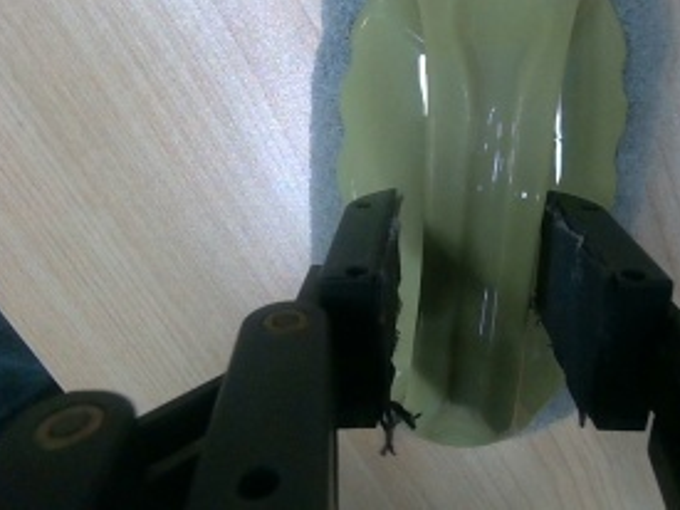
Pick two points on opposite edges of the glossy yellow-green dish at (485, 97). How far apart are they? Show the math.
Physical size ≈ 6.1 cm
Edge pixels: (339, 186), (610, 196)
Size in the image = sqrt((610 - 339)^2 + (196 - 186)^2) = 271 px
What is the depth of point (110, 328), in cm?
17.1
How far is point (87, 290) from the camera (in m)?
0.167
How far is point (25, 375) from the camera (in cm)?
25.4
